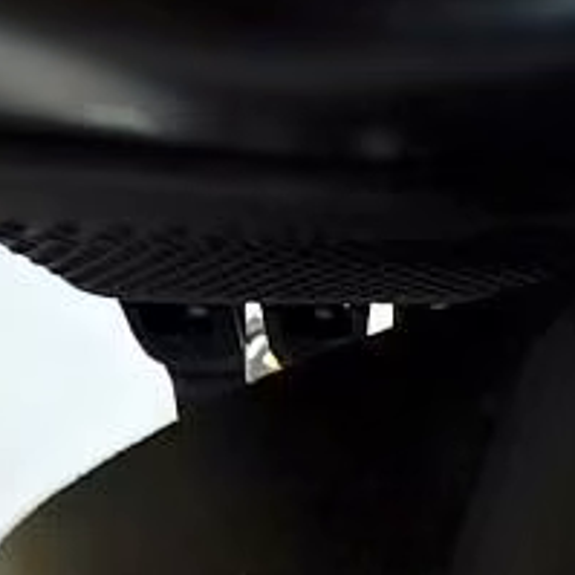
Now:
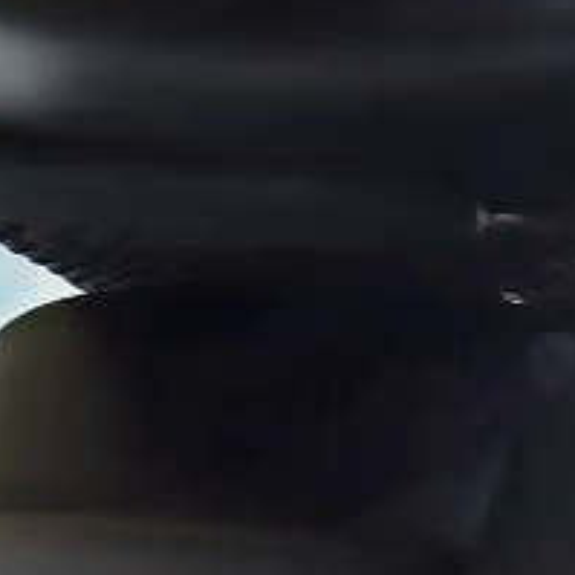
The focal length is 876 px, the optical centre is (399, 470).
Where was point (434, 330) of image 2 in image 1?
moved
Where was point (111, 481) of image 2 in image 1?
moved
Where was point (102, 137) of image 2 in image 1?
on the gripper
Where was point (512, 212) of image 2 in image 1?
on the gripper
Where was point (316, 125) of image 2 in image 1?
on the gripper
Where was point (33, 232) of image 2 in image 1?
on the gripper
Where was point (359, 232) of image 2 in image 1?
on the gripper
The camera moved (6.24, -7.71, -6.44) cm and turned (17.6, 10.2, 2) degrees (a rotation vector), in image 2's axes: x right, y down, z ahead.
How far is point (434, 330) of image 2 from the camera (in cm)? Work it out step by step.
Same point in image 1: it moved, so can't triangulate
Depth by eye: about 9.5 cm
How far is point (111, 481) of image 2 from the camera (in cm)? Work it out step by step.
Same point in image 1: it moved, so can't triangulate
Depth by eye: about 9.8 cm
